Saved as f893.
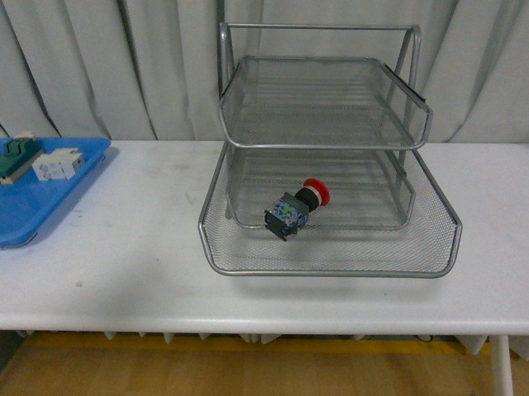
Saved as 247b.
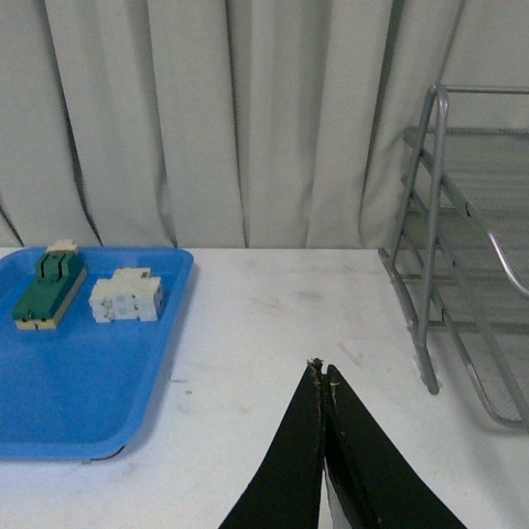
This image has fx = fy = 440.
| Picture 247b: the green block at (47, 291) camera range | 0.538 m |
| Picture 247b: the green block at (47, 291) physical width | 0.055 m |
